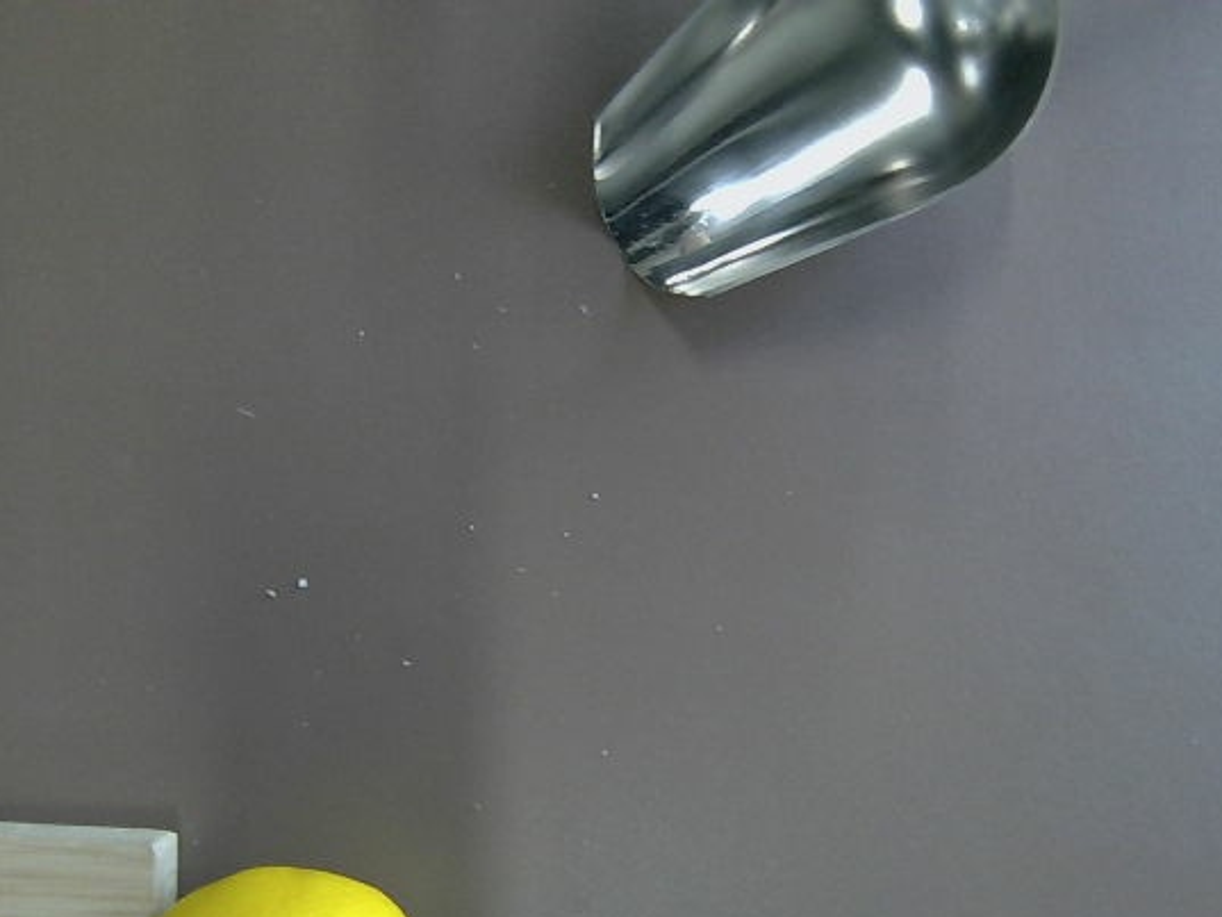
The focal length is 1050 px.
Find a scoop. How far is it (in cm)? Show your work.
Position in the image: (786, 126)
Edges: (595, 147), (1006, 147)
Apparent span = 1006 - 595 = 411 px
Real span ≈ 13.0 cm
Distance = focal length × real span / apparent span = 1050 × 13.0 / 411 = 33.2 cm
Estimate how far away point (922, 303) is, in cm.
35.3
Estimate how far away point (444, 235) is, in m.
0.349
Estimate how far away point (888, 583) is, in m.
0.353
